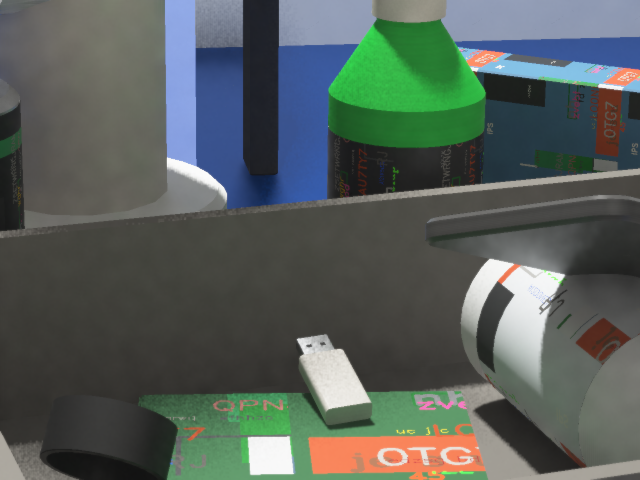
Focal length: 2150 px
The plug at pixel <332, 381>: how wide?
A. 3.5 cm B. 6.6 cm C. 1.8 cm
C
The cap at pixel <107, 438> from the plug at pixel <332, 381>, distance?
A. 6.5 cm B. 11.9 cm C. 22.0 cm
B
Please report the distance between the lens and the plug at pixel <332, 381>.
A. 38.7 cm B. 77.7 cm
B
